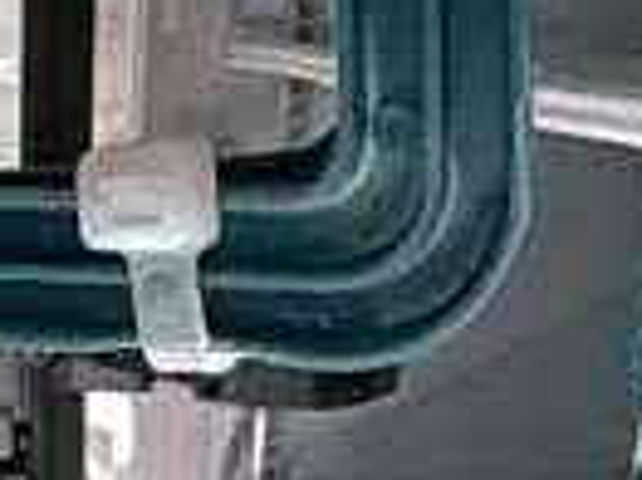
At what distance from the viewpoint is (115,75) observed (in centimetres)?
58.1

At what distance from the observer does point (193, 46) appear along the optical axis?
589mm

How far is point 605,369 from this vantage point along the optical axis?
30.00 inches

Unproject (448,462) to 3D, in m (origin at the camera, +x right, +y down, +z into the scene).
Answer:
(0.079, 0.147, 0.727)

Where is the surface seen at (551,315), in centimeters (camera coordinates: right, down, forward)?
(14.2, 5.0, 73.4)

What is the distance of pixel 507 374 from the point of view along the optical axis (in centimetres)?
73.0

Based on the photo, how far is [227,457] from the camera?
65.5 centimetres

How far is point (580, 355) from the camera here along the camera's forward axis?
2.463 feet

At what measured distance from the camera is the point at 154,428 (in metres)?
0.628

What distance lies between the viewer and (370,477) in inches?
27.63

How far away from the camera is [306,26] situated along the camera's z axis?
0.611 m
